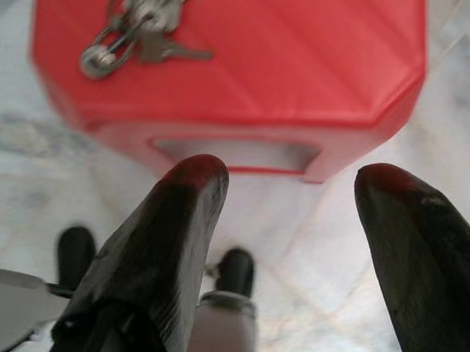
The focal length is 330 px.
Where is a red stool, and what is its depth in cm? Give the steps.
Pixel: (312, 77)
Opposite edges: (38, 69), (424, 69)
Size in pixels = 424 - 38 = 386 px
True size ~ 24.9 cm
Depth = focal length * true size / size in pixels = 330 * 24.9 / 386 = 21.3 cm
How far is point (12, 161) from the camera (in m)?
0.620
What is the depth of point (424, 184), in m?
0.078
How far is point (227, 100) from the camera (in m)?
0.205
